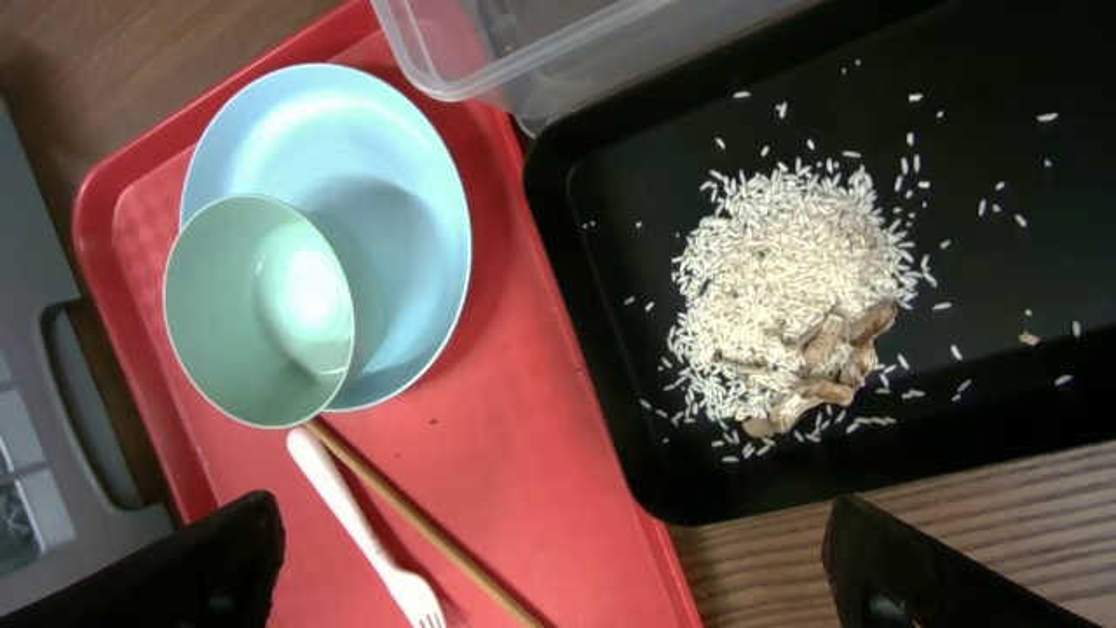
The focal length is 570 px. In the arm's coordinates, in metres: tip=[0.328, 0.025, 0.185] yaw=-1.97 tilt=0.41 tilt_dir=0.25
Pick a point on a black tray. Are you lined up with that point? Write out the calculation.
Black tray: at (1005, 61)
Going straight down, the gripper lands at: (653, 343)
Error right in the image ≈ 0.139 m
Error up in the image ≈ 0.121 m
Image right, in the arm's axes = (cos(yaw), sin(yaw)) = (cos(-1.97), sin(-1.97)) = (-0.389, -0.921)
Image up, in the arm's axes = (-sin(yaw), cos(yaw)) = (0.921, -0.389)
Move = error right · image right + error up · image up = 0.139 · (-0.389, -0.921) + 0.121 · (0.921, -0.389) = (0.057, -0.175) m
Target = tip + move = (0.328, 0.025) + (0.057, -0.175) = (0.385, -0.150) m
Length of the move = √(0.057² + (-0.175)²) = 0.184 m
Lined up (within 0.02 m)? 0.184 ≥ 0.02, so no
